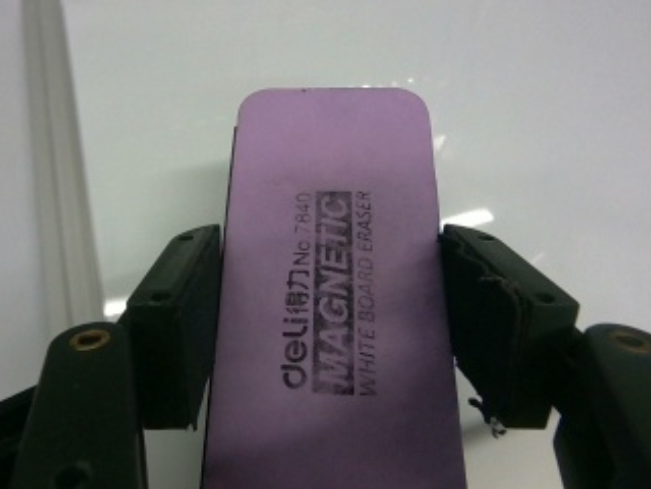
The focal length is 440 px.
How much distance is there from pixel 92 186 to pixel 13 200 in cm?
3.1

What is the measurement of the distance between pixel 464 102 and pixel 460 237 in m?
0.12

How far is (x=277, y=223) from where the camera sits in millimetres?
93

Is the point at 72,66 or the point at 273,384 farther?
the point at 72,66

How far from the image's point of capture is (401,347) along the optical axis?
84mm

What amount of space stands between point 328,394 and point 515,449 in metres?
0.09

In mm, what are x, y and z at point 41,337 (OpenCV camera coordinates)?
(-94, 31, 138)

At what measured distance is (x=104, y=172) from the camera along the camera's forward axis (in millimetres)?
163

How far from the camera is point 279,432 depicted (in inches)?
3.05

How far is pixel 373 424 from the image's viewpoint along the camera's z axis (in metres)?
0.08

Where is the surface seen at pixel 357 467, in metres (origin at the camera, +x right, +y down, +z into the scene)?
(0.005, 0.038, 0.076)

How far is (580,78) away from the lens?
20.8cm

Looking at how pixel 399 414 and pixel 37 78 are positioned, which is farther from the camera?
pixel 37 78

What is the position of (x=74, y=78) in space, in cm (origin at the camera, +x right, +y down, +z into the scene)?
(-10.8, -7.1, 18.1)

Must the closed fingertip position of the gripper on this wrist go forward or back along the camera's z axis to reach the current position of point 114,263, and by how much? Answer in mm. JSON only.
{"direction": "forward", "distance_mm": 32}

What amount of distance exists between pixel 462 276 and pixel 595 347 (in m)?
0.02

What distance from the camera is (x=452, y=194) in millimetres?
173

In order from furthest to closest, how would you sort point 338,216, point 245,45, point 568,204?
1. point 245,45
2. point 568,204
3. point 338,216

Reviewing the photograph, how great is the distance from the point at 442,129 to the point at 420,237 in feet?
0.36

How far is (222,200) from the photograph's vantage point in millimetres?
162

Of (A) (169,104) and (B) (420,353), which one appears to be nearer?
(B) (420,353)

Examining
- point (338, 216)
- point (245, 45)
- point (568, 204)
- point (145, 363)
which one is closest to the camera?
point (145, 363)

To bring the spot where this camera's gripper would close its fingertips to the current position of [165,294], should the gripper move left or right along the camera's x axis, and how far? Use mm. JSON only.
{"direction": "left", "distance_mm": 26}

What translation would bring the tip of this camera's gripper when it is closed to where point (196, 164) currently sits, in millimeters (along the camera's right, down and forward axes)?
(-50, -39, 54)

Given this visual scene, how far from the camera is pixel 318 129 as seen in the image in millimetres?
102

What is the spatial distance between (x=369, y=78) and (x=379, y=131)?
0.10 metres

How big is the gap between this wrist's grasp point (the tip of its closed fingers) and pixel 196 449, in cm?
6.3
